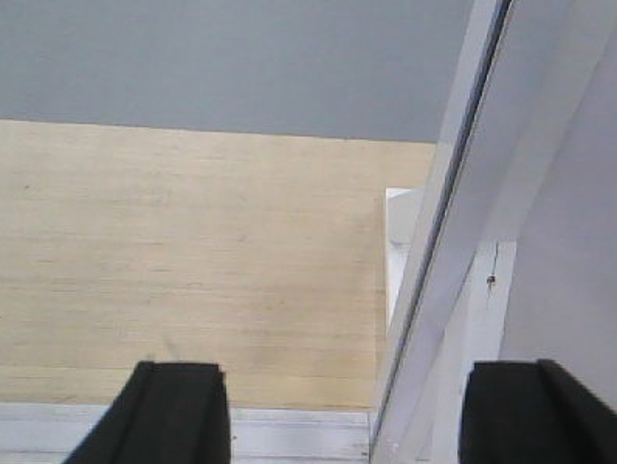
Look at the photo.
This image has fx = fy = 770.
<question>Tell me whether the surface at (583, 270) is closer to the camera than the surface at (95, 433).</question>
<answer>No.</answer>
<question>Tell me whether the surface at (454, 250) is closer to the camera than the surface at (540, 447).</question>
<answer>No.</answer>
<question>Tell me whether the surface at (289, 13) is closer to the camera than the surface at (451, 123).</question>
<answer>No.</answer>
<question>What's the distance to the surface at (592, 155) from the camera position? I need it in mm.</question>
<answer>503 mm.</answer>
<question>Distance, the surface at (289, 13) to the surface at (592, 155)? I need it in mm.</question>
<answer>1222 mm.</answer>
